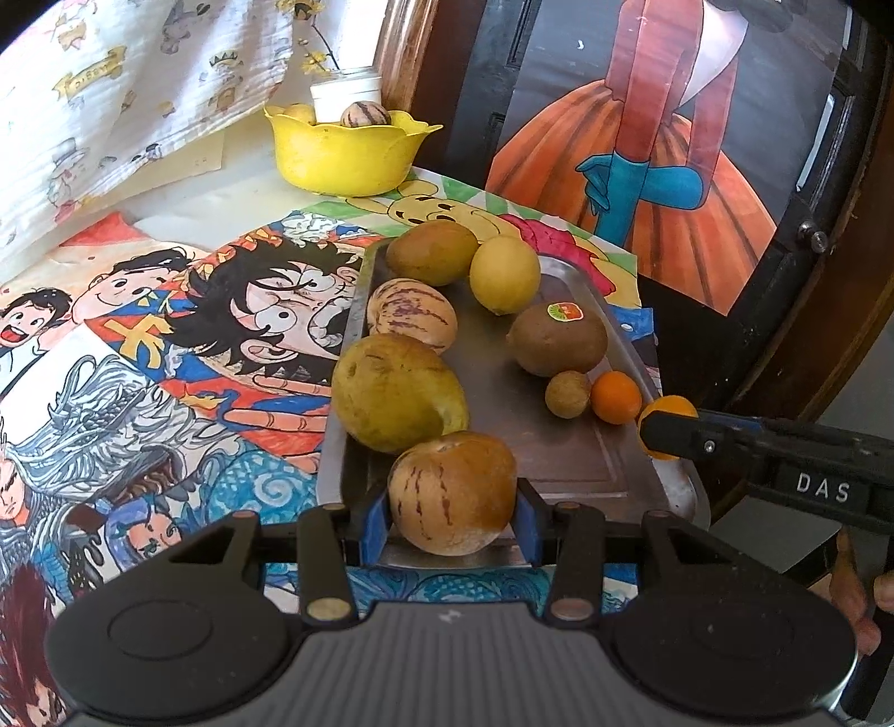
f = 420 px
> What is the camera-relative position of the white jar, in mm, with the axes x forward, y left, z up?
359, 114, 318
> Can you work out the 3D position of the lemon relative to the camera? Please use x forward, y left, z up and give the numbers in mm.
288, -39, 81
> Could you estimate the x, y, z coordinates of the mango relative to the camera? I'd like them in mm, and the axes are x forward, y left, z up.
165, 21, -4
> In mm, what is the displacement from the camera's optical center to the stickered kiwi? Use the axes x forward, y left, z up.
238, -63, 28
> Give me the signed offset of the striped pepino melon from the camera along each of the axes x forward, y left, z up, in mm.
219, 21, 38
